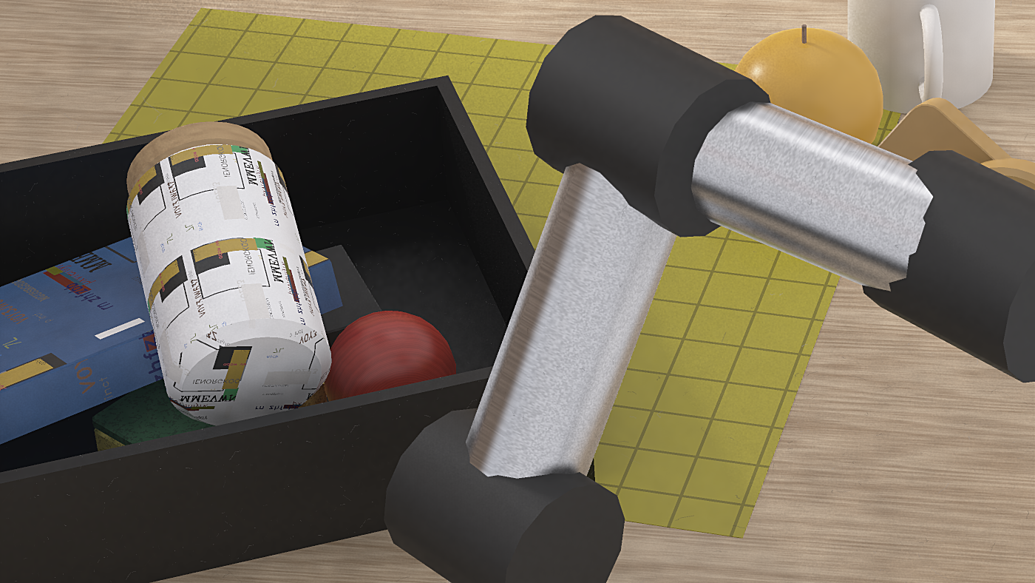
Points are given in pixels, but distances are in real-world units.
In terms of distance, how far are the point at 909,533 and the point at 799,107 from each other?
11.10 inches

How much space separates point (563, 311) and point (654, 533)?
223 mm

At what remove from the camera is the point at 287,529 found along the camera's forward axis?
1.448m

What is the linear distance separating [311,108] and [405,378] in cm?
21.2

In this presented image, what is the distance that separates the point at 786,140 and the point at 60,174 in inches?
19.99

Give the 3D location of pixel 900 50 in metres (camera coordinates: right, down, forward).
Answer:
(0.208, -0.131, 1.701)

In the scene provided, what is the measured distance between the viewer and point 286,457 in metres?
1.425

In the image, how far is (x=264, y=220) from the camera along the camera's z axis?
4.790 ft

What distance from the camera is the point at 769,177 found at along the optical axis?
1.226 metres

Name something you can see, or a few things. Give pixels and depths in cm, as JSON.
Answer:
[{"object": "jar", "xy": [225, 275], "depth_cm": 143.1}]

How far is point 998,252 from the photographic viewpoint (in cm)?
118.7

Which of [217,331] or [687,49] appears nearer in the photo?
[687,49]

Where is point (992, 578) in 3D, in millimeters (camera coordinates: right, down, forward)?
(214, 129, 1410)

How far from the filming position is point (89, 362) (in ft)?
4.732

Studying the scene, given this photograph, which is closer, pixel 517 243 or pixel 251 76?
pixel 517 243

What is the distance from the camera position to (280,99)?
1.777m

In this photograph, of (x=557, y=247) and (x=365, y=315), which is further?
(x=365, y=315)

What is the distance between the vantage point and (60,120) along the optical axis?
5.822ft
